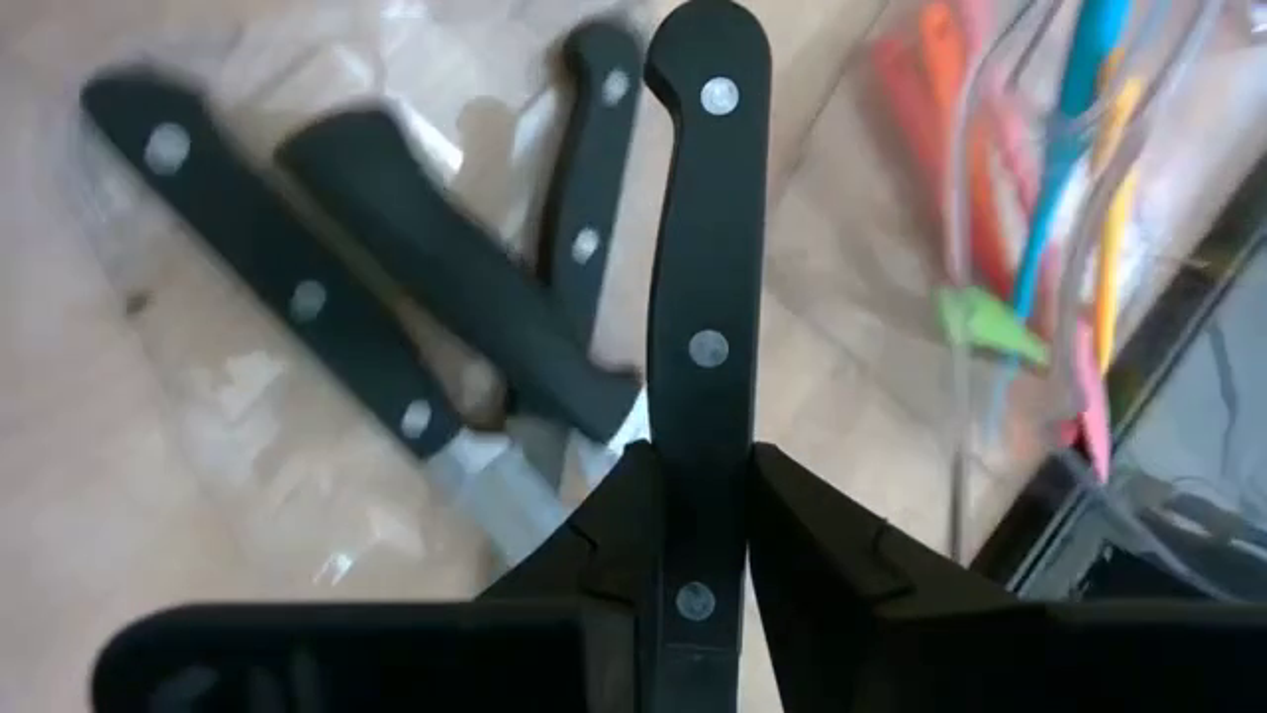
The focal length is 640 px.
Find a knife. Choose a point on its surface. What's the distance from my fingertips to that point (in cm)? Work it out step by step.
Where the fingertips would meet: at (697, 470), depth ~ 10.9 cm
Knife: at (147, 111), depth ~ 11.8 cm
Ahead = object depth - fingertip depth = 11.8 - 10.9 = 0.9 cm
Right of the fingertips ~ -10.2 cm
Down from the fingertips ~ -6.5 cm
Distance = sqrt(ahead**2 + right**2 + down**2) = sqrt(0.9**2 + (-10.2)**2 + (-6.5)**2) = 12.1 cm
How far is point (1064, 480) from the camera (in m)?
0.325
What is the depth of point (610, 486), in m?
0.086
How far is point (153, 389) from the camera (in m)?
0.143
